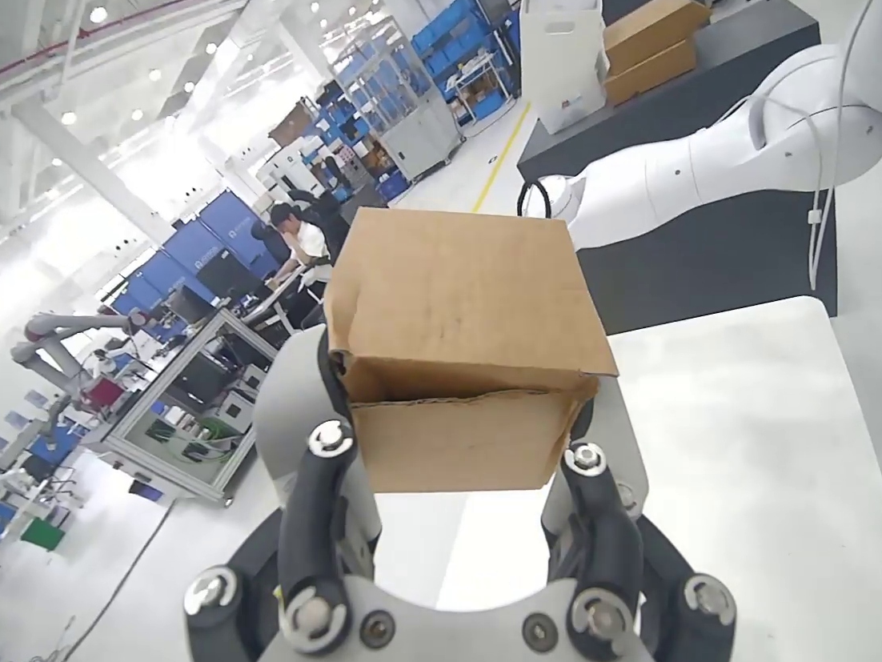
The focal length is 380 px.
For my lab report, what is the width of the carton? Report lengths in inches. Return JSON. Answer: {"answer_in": 2.9}
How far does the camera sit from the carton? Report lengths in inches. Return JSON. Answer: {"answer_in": 4.1}
